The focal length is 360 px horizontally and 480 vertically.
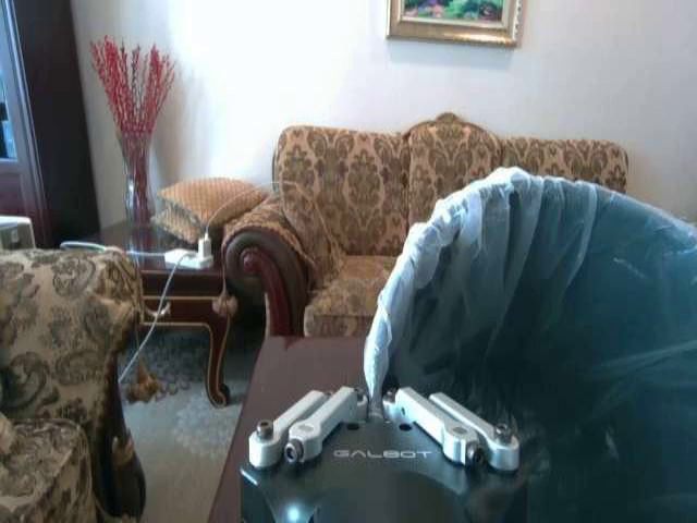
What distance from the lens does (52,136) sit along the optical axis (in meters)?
1.797

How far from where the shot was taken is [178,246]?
5.716 ft

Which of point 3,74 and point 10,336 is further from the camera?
point 3,74

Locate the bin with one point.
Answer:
(566, 359)

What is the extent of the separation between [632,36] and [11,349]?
3090mm

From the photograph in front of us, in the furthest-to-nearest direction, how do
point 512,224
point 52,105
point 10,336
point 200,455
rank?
point 52,105, point 200,455, point 10,336, point 512,224

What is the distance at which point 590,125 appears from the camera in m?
2.252

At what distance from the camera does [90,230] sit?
2.094 m

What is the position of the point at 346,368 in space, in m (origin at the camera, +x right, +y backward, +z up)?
(-0.018, -0.885, -0.197)

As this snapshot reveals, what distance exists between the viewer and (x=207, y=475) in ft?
4.173

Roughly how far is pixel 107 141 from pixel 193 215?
926mm

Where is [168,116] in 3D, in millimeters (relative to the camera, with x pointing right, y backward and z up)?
(-1111, -2096, 661)

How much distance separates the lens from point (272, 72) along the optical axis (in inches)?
82.24

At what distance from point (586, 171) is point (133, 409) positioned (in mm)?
2477

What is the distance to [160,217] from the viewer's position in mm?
1850

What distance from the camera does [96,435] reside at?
33.25 inches

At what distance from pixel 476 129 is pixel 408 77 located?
473mm

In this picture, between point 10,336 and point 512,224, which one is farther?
point 10,336
